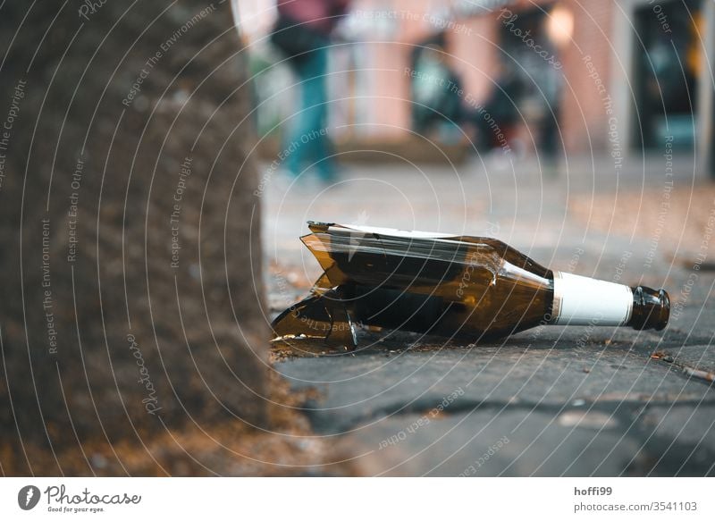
(1) To pick up the bottle neck seen at <607, 303>, how wide is it across? Answer in a sentence.
Solution: A gripper closing on the bottle neck seen at <607, 303> needs an opening of about 2.6 cm.
(2) check: width of the brown glass bottle seen at <448, 289> < 4 cm? Yes or no?
Solution: no
(3) What's the real length of the bottle neck seen at <607, 303>, longest dimension? Answer in a sentence.
Solution: Measured along its longest side, the bottle neck seen at <607, 303> is about 7.3 cm.
